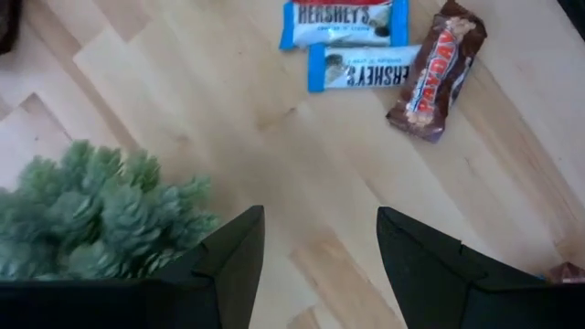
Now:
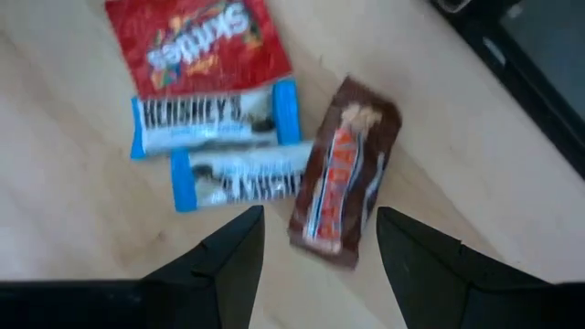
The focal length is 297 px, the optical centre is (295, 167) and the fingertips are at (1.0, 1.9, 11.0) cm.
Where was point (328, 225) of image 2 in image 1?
[425, 102]
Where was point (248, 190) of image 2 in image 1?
[366, 77]
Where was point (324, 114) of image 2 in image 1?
[428, 26]
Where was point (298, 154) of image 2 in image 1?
[407, 53]
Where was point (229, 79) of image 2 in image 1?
out of view
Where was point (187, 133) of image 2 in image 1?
[328, 30]
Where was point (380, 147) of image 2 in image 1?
[468, 53]
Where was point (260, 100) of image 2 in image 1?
[382, 10]
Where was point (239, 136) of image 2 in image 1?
[365, 36]
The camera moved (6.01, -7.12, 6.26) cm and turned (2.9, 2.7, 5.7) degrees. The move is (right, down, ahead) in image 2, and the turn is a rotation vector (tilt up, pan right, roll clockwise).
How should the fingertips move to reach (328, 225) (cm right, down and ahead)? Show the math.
Match in image 1: (425, 102)
Lens distortion: small
Without the rotation = (425, 102) rotated by (-2.9, -2.7, -5.7) degrees = (401, 107)
Disparity in y = 107 − 225 = -118 px
Pixels from centre = 107 − 167 = -60 px
Depth = (focal length × move down − pixels from centre × move ahead) ÷ disparity = (297 × (-7.12) − (-60) × 6.26) ÷ (-118) = (-2114.64 − (-375.6)) ÷ (-118) = -1739.04 ÷ (-118) = 14.7 cm
Right of the camera = (x − centre x) × depth ÷ focal length = (328 − 295) × 14.7 ÷ 297 = 1.6 cm
Down from the camera = (y − centre y) × depth ÷ focal length = (225 − 167) × 14.7 ÷ 297 = 2.9 cm
Offset = (right, down, depth) − fingertips = (1.6, 2.9, 14.7) − (1.0, 1.9, 11.0) = (0.6, 1.0, 3.7) cm
Would the fingertips close on that exact spot? no
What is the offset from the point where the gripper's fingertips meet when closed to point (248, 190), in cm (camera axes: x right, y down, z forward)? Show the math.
Match in image 1: (366, 77)
Lens distortion: small
Without the rotation = (366, 77) rotated by (-2.9, -2.7, -5.7) degrees = (342, 88)
Disparity in y = 88 − 190 = -102 px
Pixels from centre = 88 − 167 = -79 px
Depth = (focal length × move down − pixels from centre × move ahead) ÷ disparity = (297 × (-7.12) − (-79) × 6.26) ÷ (-102) = (-2114.64 − (-494.54)) ÷ (-102) = -1620.1 ÷ (-102) = 15.9 cm
Right of the camera = (x − centre x) × depth ÷ focal length = (248 − 295) × 15.9 ÷ 297 = -2.5 cm
Down from the camera = (y − centre y) × depth ÷ focal length = (190 − 167) × 15.9 ÷ 297 = 1.2 cm
Offset = (right, down, depth) − fingertips = (-2.5, 1.2, 15.9) − (1.0, 1.9, 11.0) = (-3.5, -0.7, 4.9) cm
Would the fingertips close on that exact spot? no
